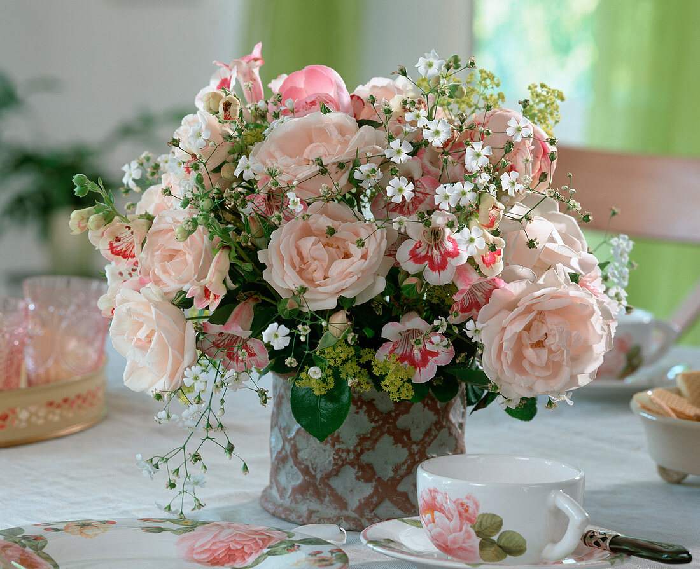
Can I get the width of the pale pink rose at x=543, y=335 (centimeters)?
8.1
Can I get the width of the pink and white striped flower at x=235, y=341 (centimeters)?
3.5
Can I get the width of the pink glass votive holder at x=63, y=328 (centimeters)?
6.5
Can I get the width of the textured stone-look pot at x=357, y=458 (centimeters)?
13.4
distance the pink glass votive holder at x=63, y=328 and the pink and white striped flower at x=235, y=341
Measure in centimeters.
32.4
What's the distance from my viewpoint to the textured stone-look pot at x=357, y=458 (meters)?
0.781
